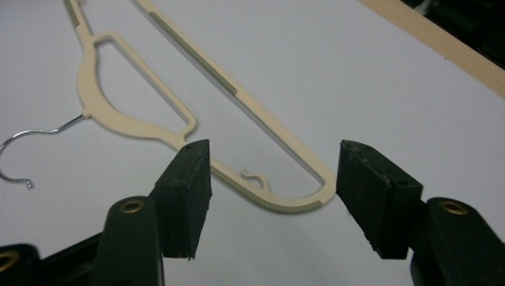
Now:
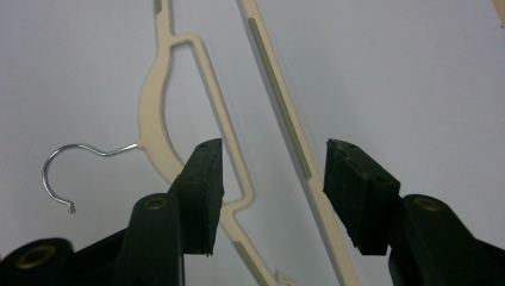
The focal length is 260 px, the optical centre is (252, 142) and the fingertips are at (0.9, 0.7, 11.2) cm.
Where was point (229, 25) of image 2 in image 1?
[136, 21]
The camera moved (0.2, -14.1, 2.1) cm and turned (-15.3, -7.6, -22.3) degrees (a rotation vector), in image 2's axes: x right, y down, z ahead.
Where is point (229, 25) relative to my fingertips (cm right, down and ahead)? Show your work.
Match in image 1: (136, 21)
Lens distortion: small
Without the rotation = (136, 21) rotated by (15.3, 7.6, 22.3) degrees = (232, -106)
Parallax in y = -106 − 25 = -131 px
Pixels from centre = -106 − 142 = -248 px
Depth = (focal length × move down − pixels from centre × move ahead) ÷ parallax = (260 × (-14.1) − (-248) × 2.1) ÷ (-131) = (-3666 − (-520.8)) ÷ (-131) = -3145.2 ÷ (-131) = 24.0 cm
Right of the camera = (x − centre x) × depth ÷ focal length = (229 − 252) × 24.0 ÷ 260 = -2.1 cm
Down from the camera = (y − centre y) × depth ÷ focal length = (25 − 142) × 24.0 ÷ 260 = -10.8 cm
Offset = (right, down, depth) − fingertips = (-2.1, -10.8, 24.0) − (0.9, 0.7, 11.2) = (-3.0, -11.5, 12.8) cm
Between the fingers? no
